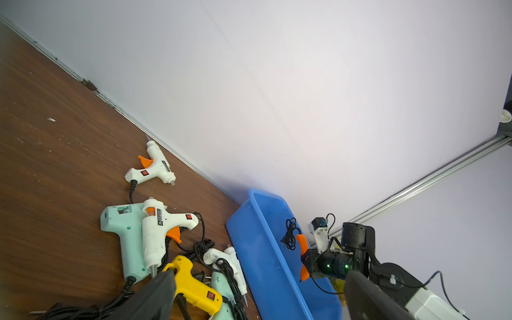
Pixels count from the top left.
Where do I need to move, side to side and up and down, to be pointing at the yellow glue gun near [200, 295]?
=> Left: 9.2 cm, down: 21.2 cm
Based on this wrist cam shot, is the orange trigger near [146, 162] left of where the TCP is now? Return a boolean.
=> True
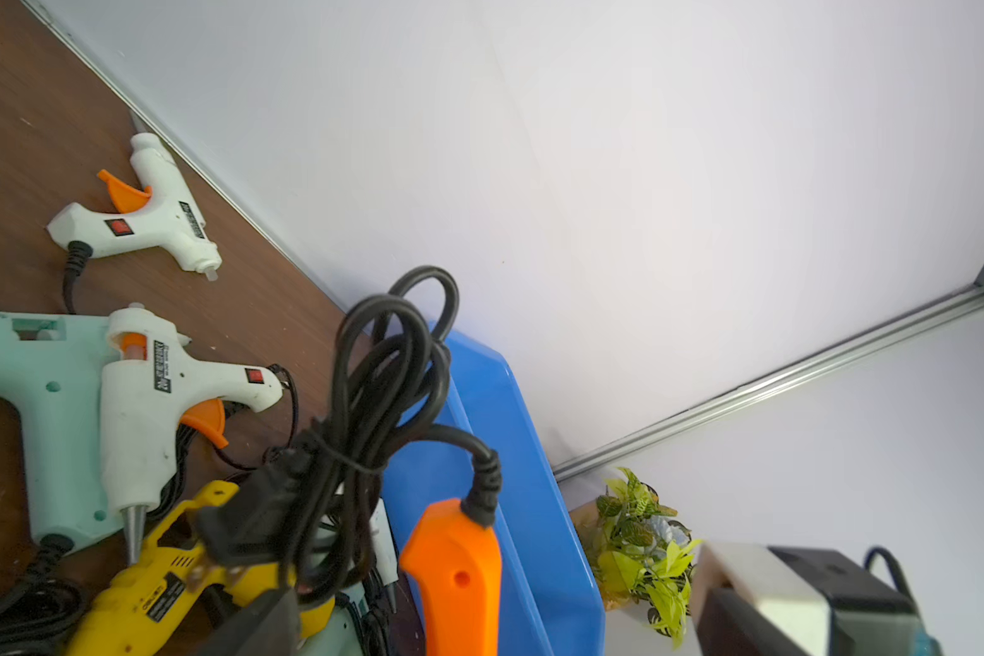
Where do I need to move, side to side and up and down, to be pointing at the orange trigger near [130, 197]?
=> Left: 26.1 cm, up: 4.5 cm
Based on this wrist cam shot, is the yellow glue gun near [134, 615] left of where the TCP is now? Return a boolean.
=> True
